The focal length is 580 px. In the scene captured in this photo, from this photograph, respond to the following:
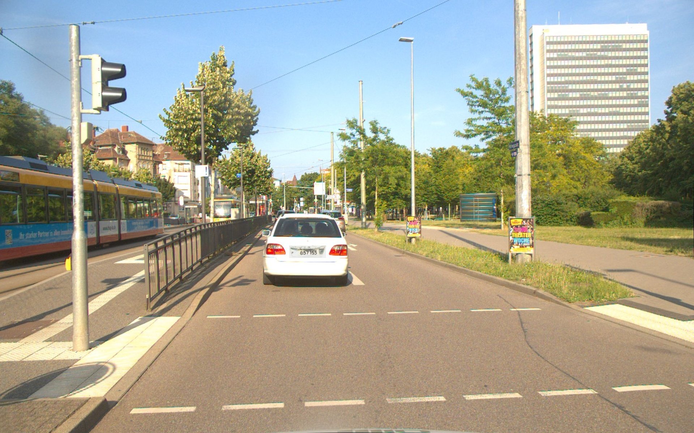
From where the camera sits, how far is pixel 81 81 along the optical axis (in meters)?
6.48

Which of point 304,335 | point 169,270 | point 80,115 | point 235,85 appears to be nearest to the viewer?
point 80,115

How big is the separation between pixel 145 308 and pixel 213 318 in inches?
52.9

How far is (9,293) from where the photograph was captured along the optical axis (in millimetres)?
11550

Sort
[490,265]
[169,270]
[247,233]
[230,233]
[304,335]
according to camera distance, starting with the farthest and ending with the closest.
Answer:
[247,233], [230,233], [490,265], [169,270], [304,335]

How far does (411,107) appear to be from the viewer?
1013 inches

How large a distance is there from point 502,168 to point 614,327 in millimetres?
26670

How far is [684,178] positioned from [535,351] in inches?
2319

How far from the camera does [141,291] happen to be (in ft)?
34.1

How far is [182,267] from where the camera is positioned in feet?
38.4

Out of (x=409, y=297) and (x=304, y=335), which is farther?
(x=409, y=297)

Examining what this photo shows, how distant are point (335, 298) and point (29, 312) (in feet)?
16.0

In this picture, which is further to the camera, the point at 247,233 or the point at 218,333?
the point at 247,233

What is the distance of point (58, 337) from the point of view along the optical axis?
23.3 ft

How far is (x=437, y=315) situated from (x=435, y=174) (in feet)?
235

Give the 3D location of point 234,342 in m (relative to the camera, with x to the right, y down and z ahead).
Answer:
(-1.42, 1.48, 7.00)

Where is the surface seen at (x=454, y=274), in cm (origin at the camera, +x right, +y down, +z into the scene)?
(252, 147, 1454)

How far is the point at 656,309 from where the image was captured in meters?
8.67

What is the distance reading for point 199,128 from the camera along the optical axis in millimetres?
18787

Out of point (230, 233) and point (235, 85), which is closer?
point (235, 85)

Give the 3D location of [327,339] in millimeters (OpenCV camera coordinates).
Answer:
(-313, 1489, 7195)

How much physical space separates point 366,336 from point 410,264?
407 inches

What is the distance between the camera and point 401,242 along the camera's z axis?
2656 cm
